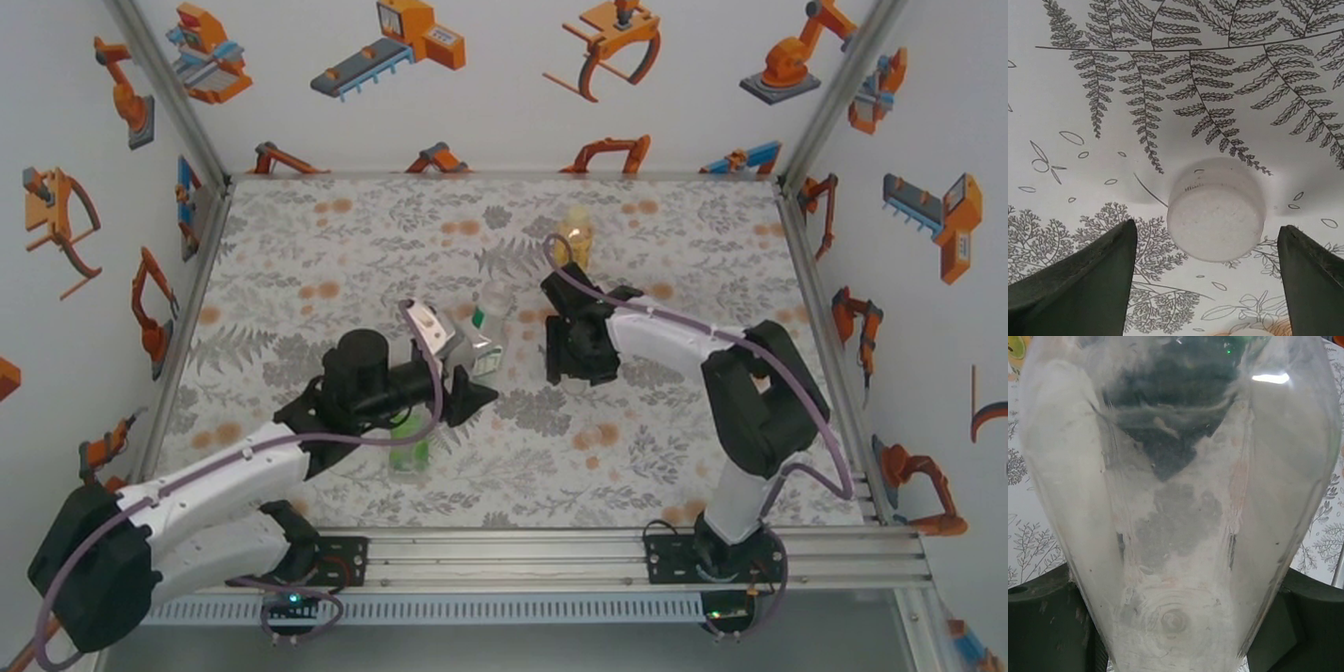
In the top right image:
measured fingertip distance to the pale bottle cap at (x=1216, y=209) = 1.3 centimeters
